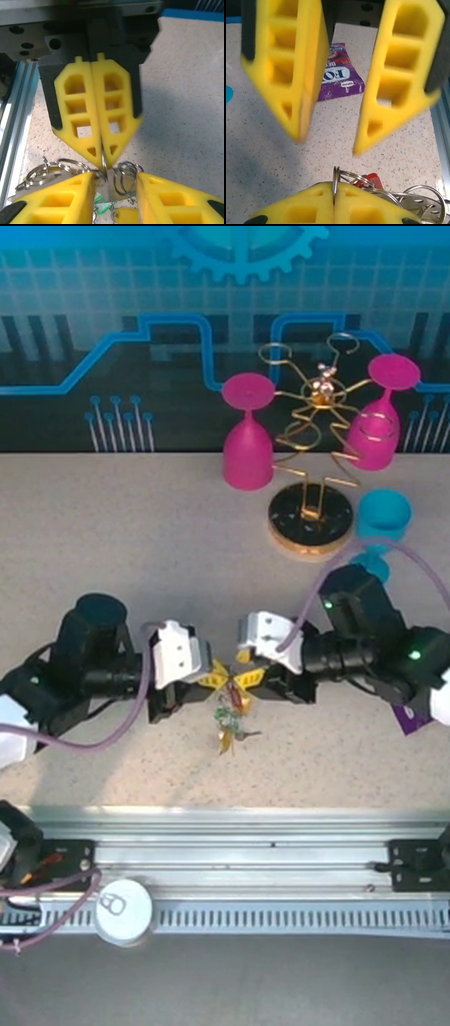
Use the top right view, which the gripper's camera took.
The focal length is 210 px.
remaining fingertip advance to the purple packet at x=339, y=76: 327 millimeters
